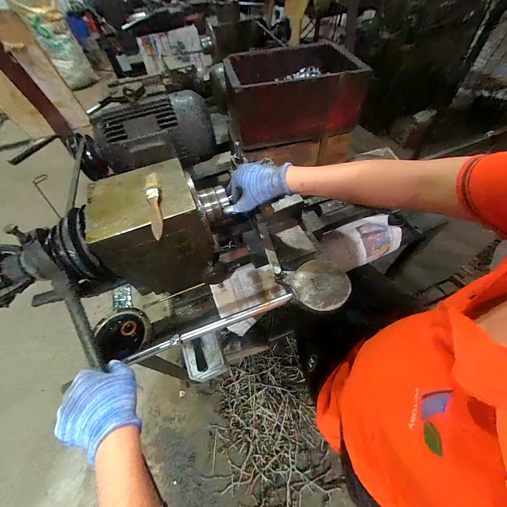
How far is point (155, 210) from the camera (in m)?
0.37
